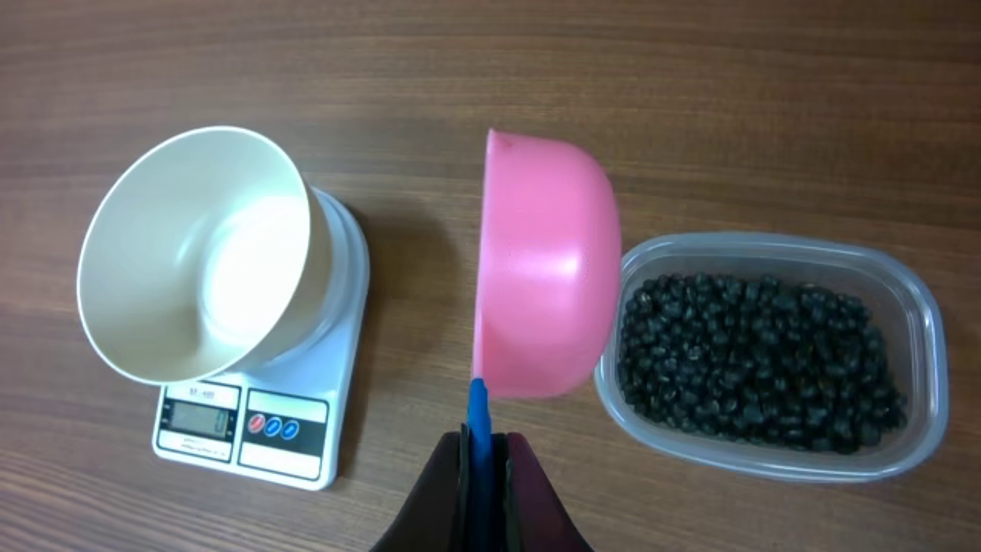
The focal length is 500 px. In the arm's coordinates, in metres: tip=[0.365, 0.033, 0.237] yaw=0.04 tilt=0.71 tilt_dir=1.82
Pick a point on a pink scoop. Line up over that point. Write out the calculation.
Pink scoop: at (549, 224)
Spot straight below the gripper: (555, 424)
Gap right in the image ≈ 0.014 m
Gap up in the image ≈ 0.047 m
Image right, in the arm's axes = (cos(yaw), sin(yaw)) = (cos(0.04), sin(0.04)) = (0.999, 0.040)
Image up, in the arm's axes = (-sin(yaw), cos(yaw)) = (-0.040, 0.999)
Move = gap right * image right + gap up * image up = 0.014 * (0.999, 0.040) + 0.047 * (-0.040, 0.999) = (0.012, 0.048) m
Goal = tip + move = (0.365, 0.033) + (0.012, 0.048) = (0.377, 0.081) m
Length of the move = sqrt(0.012^2 + 0.048^2) = 0.049 m
Lined up to begin with (within 0.02 m)? 0.049 >= 0.02, so no
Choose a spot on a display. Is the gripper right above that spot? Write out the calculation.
Display: at (195, 419)
Spot straight below the gripper: (555, 424)
Gap right in the image ≈ -0.266 m
Gap up in the image ≈ 0.001 m
Image right, in the arm's axes = (cos(yaw), sin(yaw)) = (cos(0.04), sin(0.04)) = (0.999, 0.040)
Image up, in the arm's axes = (-sin(yaw), cos(yaw)) = (-0.040, 0.999)
Move = gap right * image right + gap up * image up = -0.266 * (0.999, 0.040) + 0.001 * (-0.040, 0.999) = (-0.266, -0.010) m
Goal = tip + move = (0.365, 0.033) + (-0.266, -0.010) = (0.099, 0.023) m
Length of the move = sqrt((-0.266)^2 + (-0.010)^2) = 0.266 m
Lined up (within 0.02 m)? 0.266 >= 0.02, so no
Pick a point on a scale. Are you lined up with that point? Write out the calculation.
Scale: at (250, 422)
Spot straight below the gripper: (555, 424)
Gap right in the image ≈ -0.218 m
Gap up in the image ≈ 0.000 m
Image right, in the arm's axes = (cos(yaw), sin(yaw)) = (cos(0.04), sin(0.04)) = (0.999, 0.040)
Image up, in the arm's axes = (-sin(yaw), cos(yaw)) = (-0.040, 0.999)
Move = gap right * image right + gap up * image up = -0.218 * (0.999, 0.040) + 0.000 * (-0.040, 0.999) = (-0.218, -0.009) m
Goal = tip + move = (0.365, 0.033) + (-0.218, -0.009) = (0.147, 0.024) m
Length of the move = sqrt((-0.218)^2 + (-0.009)^2) = 0.218 m
Lined up (within 0.02 m)? 0.218 >= 0.02, so no
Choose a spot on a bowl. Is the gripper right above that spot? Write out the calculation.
Bowl: at (856, 270)
Spot straight below the gripper: (555, 424)
Gap right in the image ≈ 0.162 m
Gap up in the image ≈ 0.079 m
Image right, in the arm's axes = (cos(yaw), sin(yaw)) = (cos(0.04), sin(0.04)) = (0.999, 0.040)
Image up, in the arm's axes = (-sin(yaw), cos(yaw)) = (-0.040, 0.999)
Move = gap right * image right + gap up * image up = 0.162 * (0.999, 0.040) + 0.079 * (-0.040, 0.999) = (0.159, 0.085) m
Goal = tip + move = (0.365, 0.033) + (0.159, 0.085) = (0.524, 0.118) m
Length of the move = sqrt(0.159^2 + 0.085^2) = 0.180 m
Lined up (within 0.02 m)? 0.180 >= 0.02, so no
